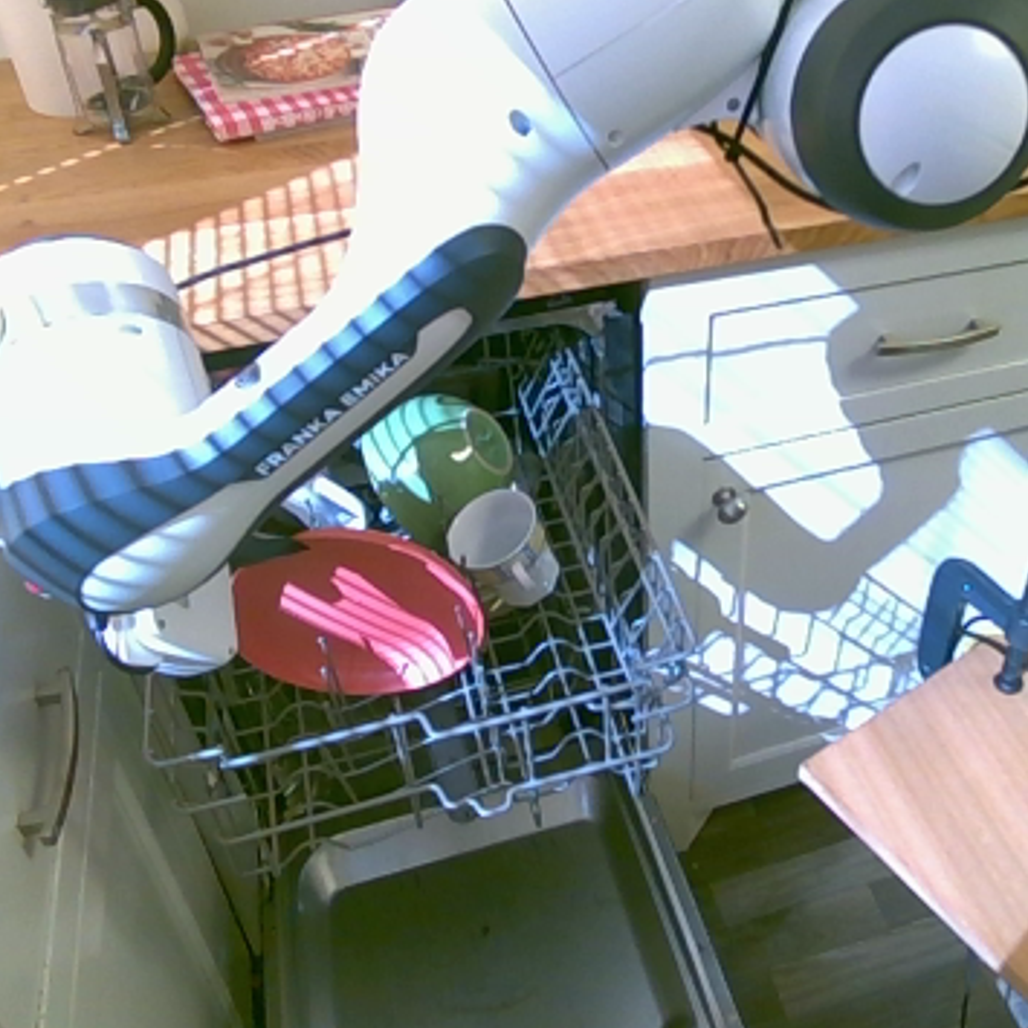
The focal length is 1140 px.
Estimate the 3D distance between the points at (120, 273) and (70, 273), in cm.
2.1
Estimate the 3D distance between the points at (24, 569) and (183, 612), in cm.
18.6
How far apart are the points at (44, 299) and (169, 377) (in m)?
0.062
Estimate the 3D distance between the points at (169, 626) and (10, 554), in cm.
17.6
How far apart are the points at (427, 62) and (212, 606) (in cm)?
37.4
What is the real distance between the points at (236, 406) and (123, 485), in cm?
5.6
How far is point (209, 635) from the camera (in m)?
0.662
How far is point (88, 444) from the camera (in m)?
0.471
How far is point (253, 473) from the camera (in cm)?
47.5
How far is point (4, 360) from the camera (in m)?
0.493
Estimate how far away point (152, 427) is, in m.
0.483
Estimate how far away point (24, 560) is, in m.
0.466
